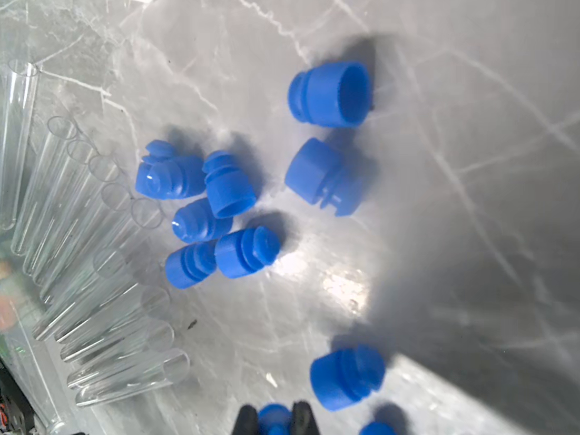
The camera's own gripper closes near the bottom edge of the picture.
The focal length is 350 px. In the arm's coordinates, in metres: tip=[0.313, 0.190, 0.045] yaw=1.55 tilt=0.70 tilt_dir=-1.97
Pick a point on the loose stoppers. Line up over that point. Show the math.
Loose stoppers: at (212, 221)
Where the gripper would land: (309, 382)
Offset right in the image ≈ -0.044 m
Offset up in the image ≈ 0.042 m
Image right, in the arm's axes = (cos(yaw), sin(yaw)) = (cos(1.55), sin(1.55)) = (0.021, 1.000)
Image up, in the arm's axes = (-sin(yaw), cos(yaw)) = (-1.000, 0.021)
Move = offset right × image right + offset up × image up = -0.044 × (0.021, 1.000) + 0.042 × (-1.000, 0.021) = (-0.043, -0.043) m
Target = tip + move = (0.313, 0.190) + (-0.043, -0.043) = (0.270, 0.147) m
Distance to move = √((-0.043)² + (-0.043)²) = 0.061 m
Lined up before the move (within 0.02 m)? 0.061 ≥ 0.02, so no
